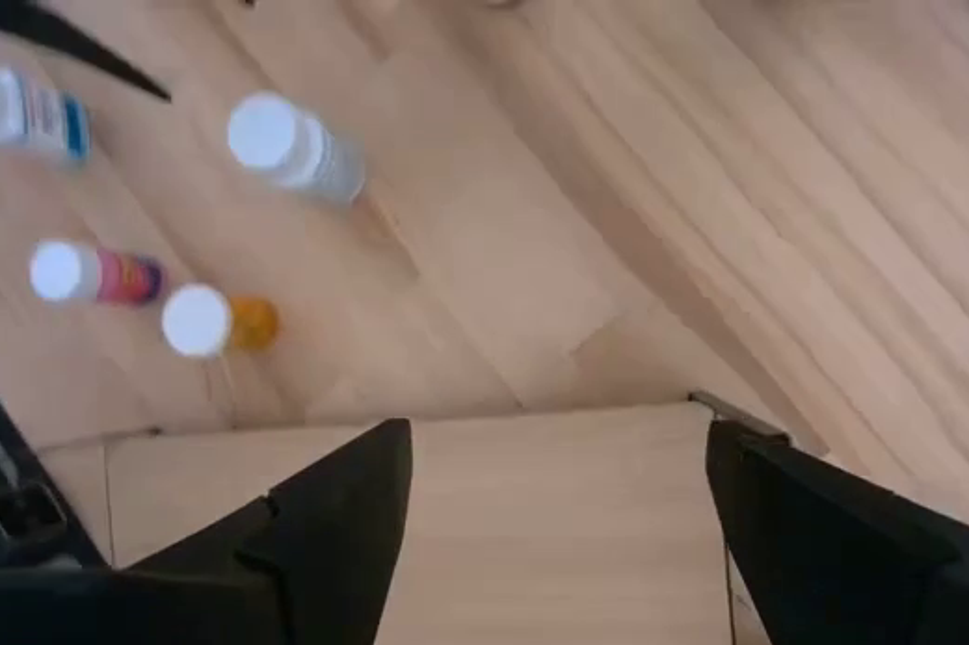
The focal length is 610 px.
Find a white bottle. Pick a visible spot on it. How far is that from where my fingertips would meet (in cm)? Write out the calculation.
Where the fingertips would meet: at (567, 442), depth: about 10.9 cm
White bottle: at (15, 112), depth: about 40.5 cm
Ahead = object depth - fingertip depth = 40.5 - 10.9 = 29.6 cm
Right of the fingertips: about -34.4 cm
Down from the fingertips: about -17.3 cm
Distance = sqrt(ahead^2 + right^2 + down^2) = sqrt(29.6^2 + (-34.4)^2 + (-17.3)^2) = 48.6 cm
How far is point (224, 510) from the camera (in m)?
0.396
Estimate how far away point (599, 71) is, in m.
0.404
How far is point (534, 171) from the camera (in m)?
0.410
